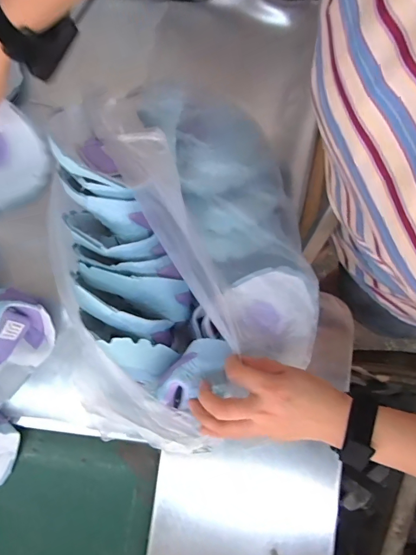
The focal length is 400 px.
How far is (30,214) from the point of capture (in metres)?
0.56

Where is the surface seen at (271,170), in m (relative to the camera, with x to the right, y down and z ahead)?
(0.071, -0.124, 0.492)

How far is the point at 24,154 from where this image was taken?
1.714 ft

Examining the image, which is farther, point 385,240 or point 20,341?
point 20,341

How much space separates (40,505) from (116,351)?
0.989 feet

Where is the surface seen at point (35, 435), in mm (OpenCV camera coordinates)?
(-248, 227, 534)

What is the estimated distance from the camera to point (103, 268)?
435 millimetres

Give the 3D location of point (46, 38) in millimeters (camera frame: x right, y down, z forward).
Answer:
(-167, -240, 409)

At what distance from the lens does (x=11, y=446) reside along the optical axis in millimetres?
518

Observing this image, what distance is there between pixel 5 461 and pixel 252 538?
1.152 feet

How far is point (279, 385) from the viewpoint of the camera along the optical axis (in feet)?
1.24

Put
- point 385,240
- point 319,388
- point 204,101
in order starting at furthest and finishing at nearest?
point 204,101, point 319,388, point 385,240

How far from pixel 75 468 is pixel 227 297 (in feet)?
1.11

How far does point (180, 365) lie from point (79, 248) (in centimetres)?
19.2

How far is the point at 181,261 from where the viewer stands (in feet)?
1.41

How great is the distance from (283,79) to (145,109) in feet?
0.77

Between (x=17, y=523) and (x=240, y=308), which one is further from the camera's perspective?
(x=17, y=523)

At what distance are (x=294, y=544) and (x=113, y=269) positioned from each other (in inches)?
16.85

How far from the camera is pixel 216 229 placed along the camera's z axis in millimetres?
469

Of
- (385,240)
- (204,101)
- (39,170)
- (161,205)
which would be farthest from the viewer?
(39,170)

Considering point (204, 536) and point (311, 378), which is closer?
point (311, 378)

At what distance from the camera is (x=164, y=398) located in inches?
16.20

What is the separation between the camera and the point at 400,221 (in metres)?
0.26
